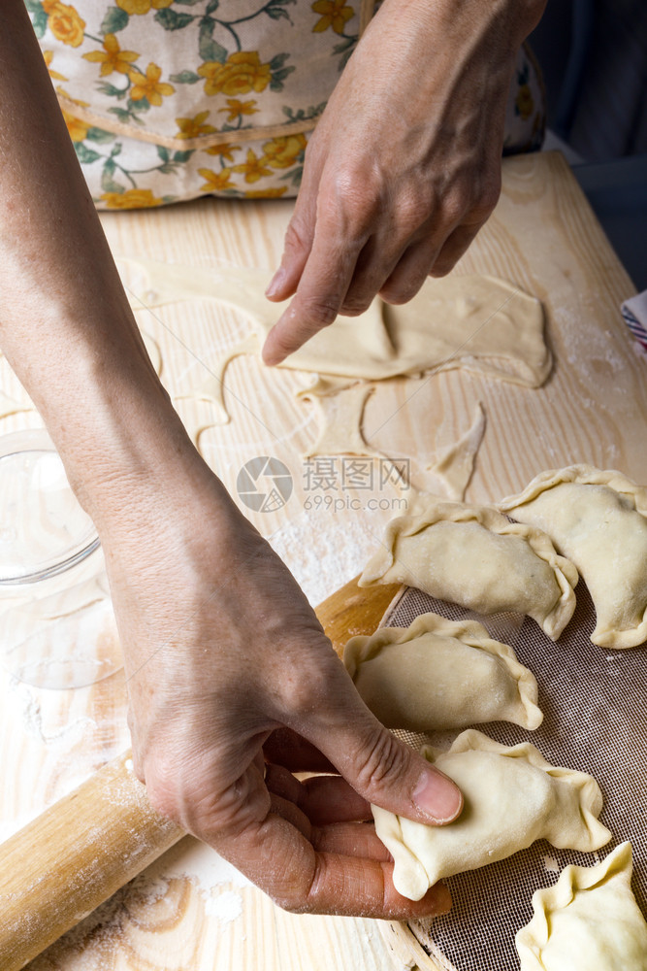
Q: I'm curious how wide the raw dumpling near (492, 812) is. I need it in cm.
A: approx. 5.1 centimetres
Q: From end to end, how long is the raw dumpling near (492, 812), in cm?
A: approx. 8.4 centimetres
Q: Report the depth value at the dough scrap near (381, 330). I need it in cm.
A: approx. 62.9 centimetres
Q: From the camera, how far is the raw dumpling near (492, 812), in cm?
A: approx. 42.8 centimetres
